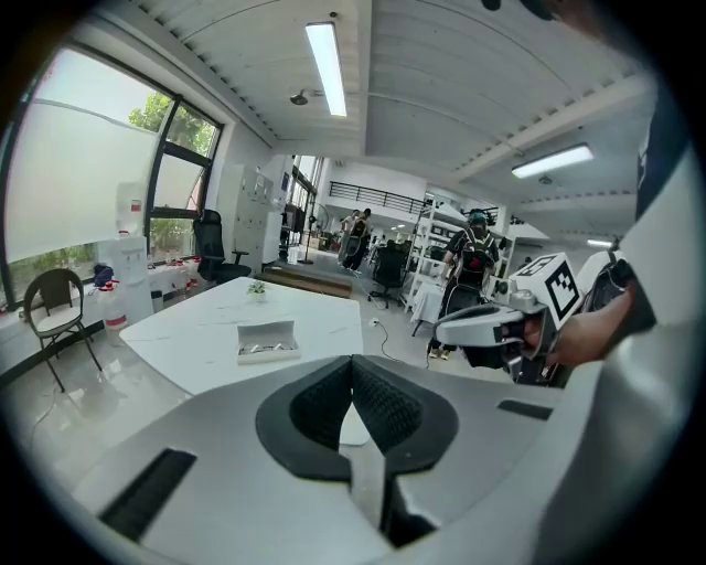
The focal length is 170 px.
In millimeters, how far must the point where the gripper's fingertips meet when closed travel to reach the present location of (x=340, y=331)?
500

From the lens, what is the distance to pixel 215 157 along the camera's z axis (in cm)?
181.5

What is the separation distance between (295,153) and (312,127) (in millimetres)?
789

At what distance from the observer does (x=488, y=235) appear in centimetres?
145.0

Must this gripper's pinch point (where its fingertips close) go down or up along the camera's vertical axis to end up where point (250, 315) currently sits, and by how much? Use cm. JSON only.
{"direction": "down", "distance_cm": 8.7}

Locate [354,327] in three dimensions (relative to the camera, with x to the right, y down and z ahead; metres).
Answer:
(0.015, 0.196, 0.636)

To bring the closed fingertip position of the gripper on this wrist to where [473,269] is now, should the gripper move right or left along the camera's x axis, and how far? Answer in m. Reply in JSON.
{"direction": "right", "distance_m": 1.217}

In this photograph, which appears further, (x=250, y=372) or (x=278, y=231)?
(x=278, y=231)

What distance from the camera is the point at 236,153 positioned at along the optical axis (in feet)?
6.599

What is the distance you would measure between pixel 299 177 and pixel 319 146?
199.4 centimetres

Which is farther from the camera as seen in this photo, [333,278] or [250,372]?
[333,278]

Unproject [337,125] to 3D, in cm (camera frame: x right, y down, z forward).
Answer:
(-22.8, -252.3, 218.1)

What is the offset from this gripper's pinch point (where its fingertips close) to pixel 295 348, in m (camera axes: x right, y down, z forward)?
(-0.165, 0.147, 0.325)

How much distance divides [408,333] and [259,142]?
13.880ft

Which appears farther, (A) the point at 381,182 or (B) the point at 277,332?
(A) the point at 381,182

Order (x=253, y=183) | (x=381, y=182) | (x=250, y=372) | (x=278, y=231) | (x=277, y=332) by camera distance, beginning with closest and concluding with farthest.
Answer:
(x=250, y=372), (x=277, y=332), (x=253, y=183), (x=278, y=231), (x=381, y=182)

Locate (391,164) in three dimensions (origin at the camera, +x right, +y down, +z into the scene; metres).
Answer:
(0.807, -2.257, 2.922)

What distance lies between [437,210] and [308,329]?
2.873 m

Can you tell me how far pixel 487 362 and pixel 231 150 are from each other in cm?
338.3

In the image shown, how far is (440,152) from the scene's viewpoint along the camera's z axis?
232.5cm

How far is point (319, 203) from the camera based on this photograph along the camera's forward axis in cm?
452.4

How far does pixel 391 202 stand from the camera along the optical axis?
4.412m

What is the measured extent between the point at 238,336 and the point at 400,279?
121.04 inches

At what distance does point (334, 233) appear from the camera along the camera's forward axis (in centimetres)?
475.8

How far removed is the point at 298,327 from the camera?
1.832 feet

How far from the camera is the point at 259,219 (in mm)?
2641

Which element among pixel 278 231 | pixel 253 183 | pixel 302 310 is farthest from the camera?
pixel 278 231
